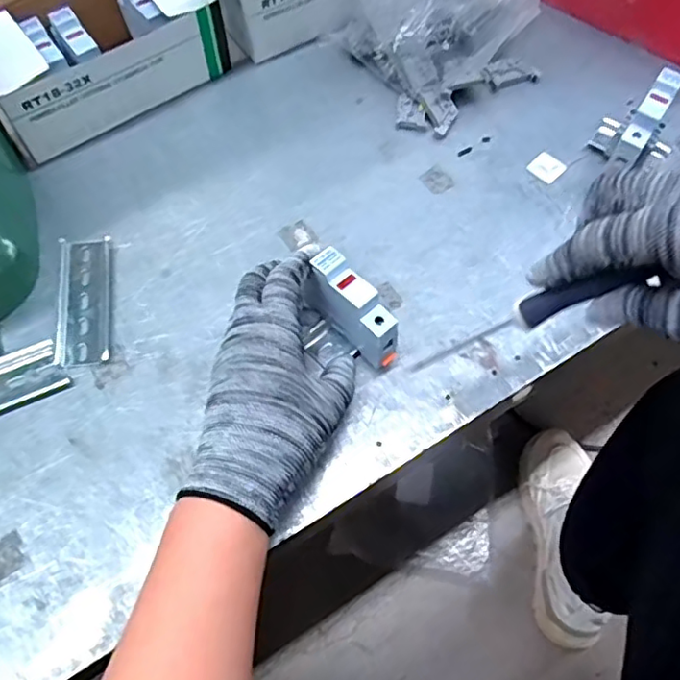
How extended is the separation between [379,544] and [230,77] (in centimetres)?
56.7

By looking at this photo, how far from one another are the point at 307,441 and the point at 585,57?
1.479 feet

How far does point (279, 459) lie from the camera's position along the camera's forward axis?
32.4 cm

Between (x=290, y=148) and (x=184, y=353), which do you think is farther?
(x=290, y=148)

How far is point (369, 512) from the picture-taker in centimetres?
78.3

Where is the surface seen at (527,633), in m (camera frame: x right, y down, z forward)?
(0.225, 0.351, 0.722)

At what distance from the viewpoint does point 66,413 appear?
401mm

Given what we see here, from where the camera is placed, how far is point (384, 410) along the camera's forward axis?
1.317 feet

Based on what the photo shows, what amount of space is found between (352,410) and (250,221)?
0.17 m

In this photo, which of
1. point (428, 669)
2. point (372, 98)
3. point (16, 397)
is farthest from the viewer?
point (428, 669)

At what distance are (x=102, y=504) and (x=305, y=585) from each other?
44.4 cm

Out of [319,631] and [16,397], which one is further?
[319,631]

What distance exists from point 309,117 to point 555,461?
517mm

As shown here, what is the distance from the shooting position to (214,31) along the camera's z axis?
501 mm

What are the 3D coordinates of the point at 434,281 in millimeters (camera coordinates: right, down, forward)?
(69, -43, 444)

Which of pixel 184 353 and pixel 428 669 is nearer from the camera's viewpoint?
pixel 184 353

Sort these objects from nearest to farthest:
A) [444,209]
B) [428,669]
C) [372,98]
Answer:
[444,209] < [372,98] < [428,669]

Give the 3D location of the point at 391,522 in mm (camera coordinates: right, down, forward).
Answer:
(66, 236, 784)

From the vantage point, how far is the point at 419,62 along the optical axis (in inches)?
19.67

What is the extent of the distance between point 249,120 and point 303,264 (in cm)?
20.1

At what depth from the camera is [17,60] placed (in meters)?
0.45

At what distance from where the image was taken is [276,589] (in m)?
0.74

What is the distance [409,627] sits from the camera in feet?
2.38
